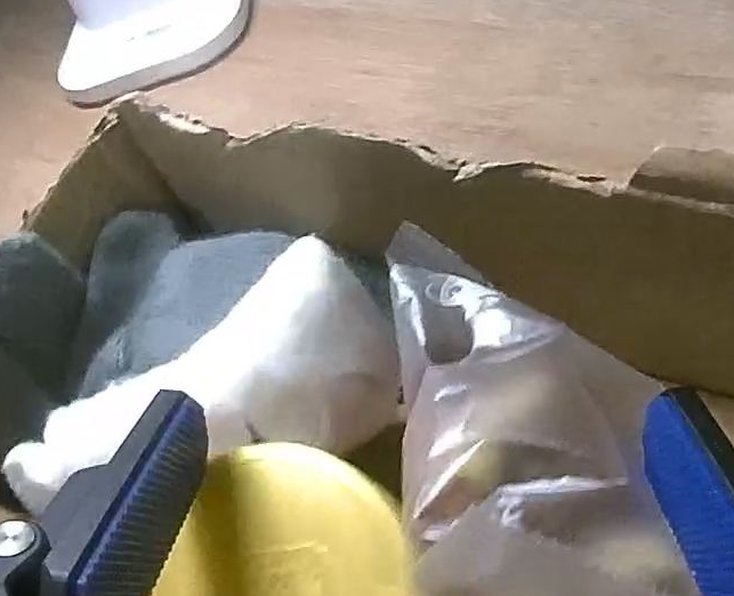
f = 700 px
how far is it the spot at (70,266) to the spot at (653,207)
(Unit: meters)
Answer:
The actual distance between the spot at (70,266) and the spot at (653,207) is close to 0.152 metres.
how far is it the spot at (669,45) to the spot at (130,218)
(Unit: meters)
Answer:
The actual distance between the spot at (669,45) and the spot at (130,218) is close to 0.200 metres.
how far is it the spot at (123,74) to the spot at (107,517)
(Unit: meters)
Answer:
The actual distance between the spot at (123,74) and the spot at (107,517) is close to 0.267 metres.
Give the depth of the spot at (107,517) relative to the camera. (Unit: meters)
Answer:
In camera coordinates, the spot at (107,517) has a depth of 0.087 metres.
